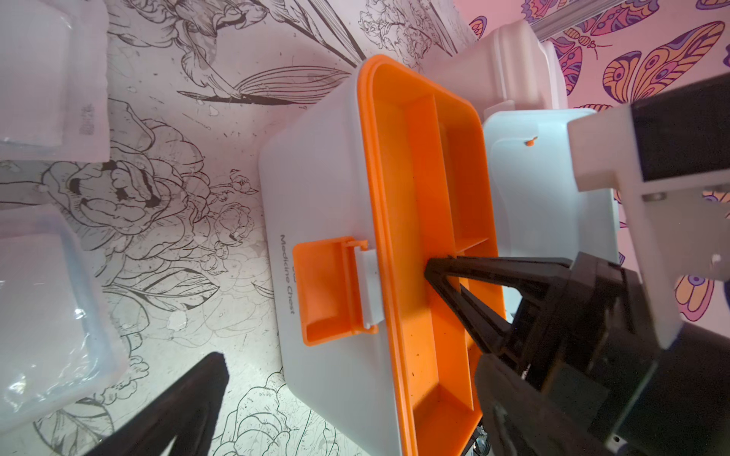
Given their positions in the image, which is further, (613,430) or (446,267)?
(446,267)

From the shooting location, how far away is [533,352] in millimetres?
126

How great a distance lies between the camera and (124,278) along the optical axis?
0.504ft

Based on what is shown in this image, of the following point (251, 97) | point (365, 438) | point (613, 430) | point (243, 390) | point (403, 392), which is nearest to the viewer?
point (613, 430)

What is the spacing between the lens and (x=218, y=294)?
18.8 centimetres

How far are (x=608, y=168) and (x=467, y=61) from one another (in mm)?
273

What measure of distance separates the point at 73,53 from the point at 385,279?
20.8cm

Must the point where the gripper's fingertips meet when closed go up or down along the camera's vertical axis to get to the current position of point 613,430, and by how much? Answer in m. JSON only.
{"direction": "down", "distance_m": 0.019}

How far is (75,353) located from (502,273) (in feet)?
0.762

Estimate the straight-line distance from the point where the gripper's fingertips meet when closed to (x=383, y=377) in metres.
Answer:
0.045

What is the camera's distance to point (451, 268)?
17.2 centimetres

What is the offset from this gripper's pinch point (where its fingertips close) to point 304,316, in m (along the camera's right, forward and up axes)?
(-0.024, 0.033, 0.007)

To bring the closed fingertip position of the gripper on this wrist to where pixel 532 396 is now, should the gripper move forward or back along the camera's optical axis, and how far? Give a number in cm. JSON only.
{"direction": "back", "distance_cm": 2.1}

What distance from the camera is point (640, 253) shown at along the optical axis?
102mm

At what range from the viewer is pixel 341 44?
0.299 meters

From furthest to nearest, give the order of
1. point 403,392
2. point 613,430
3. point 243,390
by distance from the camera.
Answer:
point 243,390, point 403,392, point 613,430

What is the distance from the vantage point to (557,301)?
0.390 feet

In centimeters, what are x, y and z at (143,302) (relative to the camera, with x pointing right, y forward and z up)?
(-13.0, 15.9, -4.6)

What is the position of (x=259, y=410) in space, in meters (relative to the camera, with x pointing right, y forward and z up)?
(-0.073, 0.200, -0.138)

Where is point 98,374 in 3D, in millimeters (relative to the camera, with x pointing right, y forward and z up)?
(-137, 137, -76)

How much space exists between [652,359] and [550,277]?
0.044 meters

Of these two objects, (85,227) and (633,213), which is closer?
(633,213)

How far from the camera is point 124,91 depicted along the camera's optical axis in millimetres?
161

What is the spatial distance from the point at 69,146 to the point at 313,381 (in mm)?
195

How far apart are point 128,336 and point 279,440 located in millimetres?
139

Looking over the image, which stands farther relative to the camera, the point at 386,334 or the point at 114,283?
the point at 114,283

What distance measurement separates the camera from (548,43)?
40.9 cm
